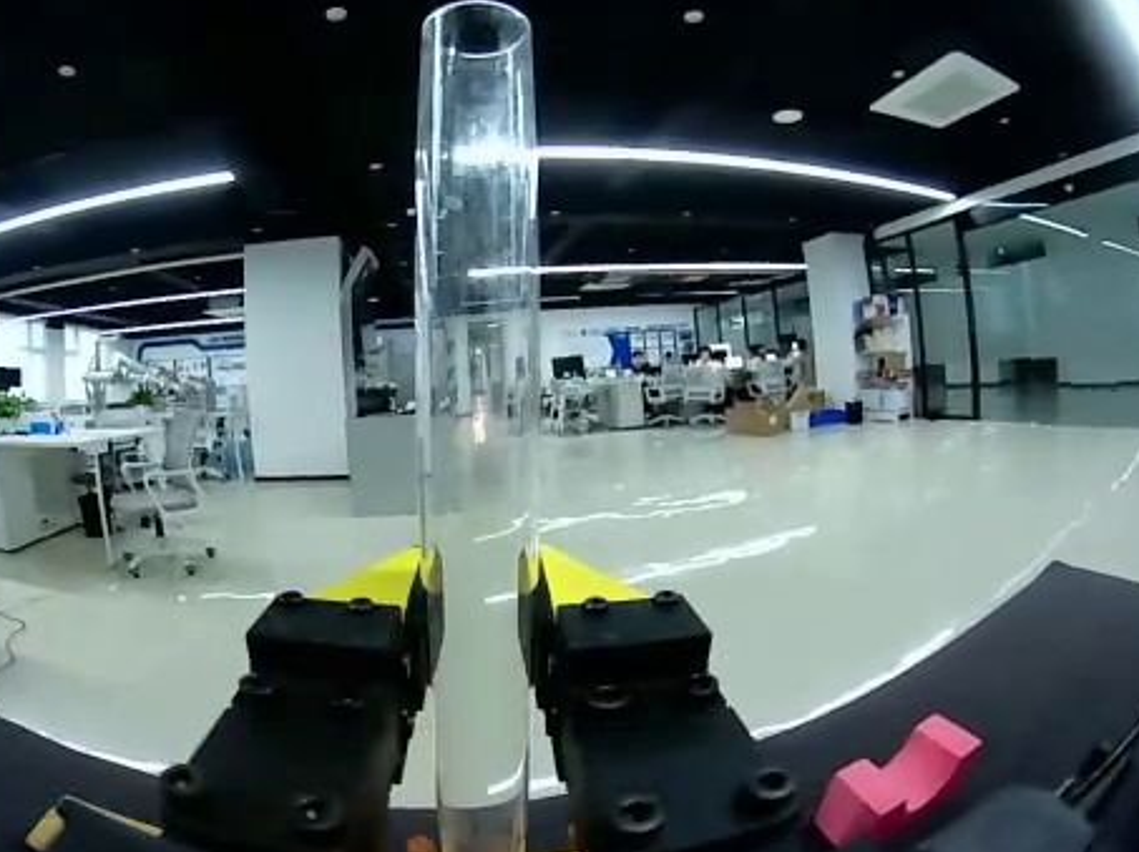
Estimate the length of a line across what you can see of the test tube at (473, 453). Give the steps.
Physical span ≈ 2.0 cm
Endpoints: (421, 453), (534, 453)
Span in the image = 534 − 421 = 113 px
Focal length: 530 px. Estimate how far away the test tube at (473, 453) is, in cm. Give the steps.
Depth = focal length × physical span ÷ span in the image = 530 × 2.0 ÷ 113 = 9.4 cm
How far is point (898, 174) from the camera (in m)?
3.81
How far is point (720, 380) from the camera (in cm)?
584.0
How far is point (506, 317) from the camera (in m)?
0.10
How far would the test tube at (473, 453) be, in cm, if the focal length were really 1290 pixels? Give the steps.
Depth = focal length × physical span ÷ span in the image = 1290 × 2.0 ÷ 113 = 22.8 cm
